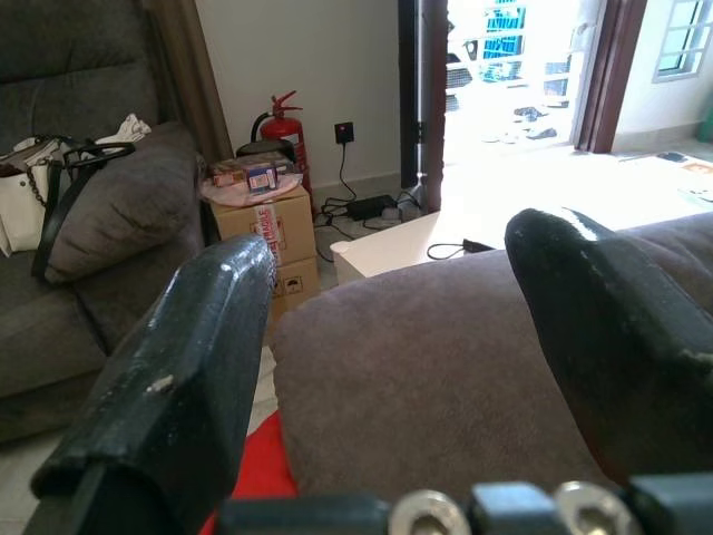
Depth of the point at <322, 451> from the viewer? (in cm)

36.7 cm

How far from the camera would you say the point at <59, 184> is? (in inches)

34.6 in

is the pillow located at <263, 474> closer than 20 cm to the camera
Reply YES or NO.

NO

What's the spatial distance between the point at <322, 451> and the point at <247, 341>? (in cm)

32.5 cm

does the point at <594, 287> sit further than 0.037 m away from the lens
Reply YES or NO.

YES

